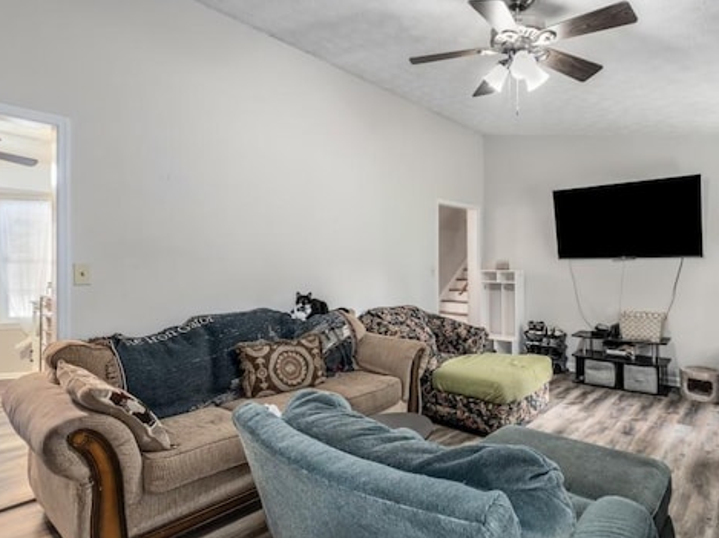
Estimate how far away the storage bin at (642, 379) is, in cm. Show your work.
Opposite edges: (622, 379), (658, 379)
Real size ≈ 35.5 cm
Apparent size = 658 - 622 = 36 px
Focal length ≈ 470 px
Depth = focal length × real size / apparent size = 470 × 35.5 / 36 = 463.5 cm
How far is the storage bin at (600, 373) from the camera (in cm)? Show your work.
Opposite edges: (583, 373), (617, 373)
Real size ≈ 34.9 cm
Apparent size = 617 - 583 = 34 px
Depth = focal length × real size / apparent size = 470 × 34.9 / 34 = 482.4 cm
